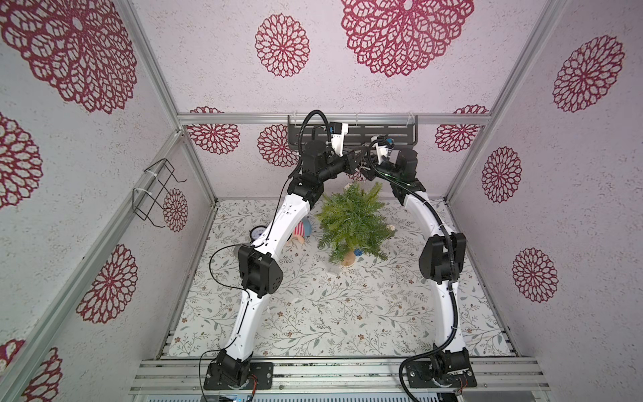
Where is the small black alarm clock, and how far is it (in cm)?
(257, 231), 107.5 cm
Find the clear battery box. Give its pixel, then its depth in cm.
(330, 267), 96.2 cm
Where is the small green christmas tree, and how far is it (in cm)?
(352, 220), 76.4 cm
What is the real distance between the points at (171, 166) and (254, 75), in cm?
42.5
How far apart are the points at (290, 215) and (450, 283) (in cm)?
45.4
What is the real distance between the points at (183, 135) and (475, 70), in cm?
107.9
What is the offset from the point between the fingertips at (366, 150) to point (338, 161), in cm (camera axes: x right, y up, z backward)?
-9.3, -4.7, 5.9
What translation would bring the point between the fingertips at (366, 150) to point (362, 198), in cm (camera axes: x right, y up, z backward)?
-0.8, -14.5, -2.8
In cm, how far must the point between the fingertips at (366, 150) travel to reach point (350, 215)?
20.6
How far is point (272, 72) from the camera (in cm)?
83.6
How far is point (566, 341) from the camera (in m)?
0.69
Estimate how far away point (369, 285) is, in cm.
94.7
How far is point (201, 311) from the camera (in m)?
0.89
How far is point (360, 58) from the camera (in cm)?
80.8
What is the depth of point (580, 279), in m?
0.66
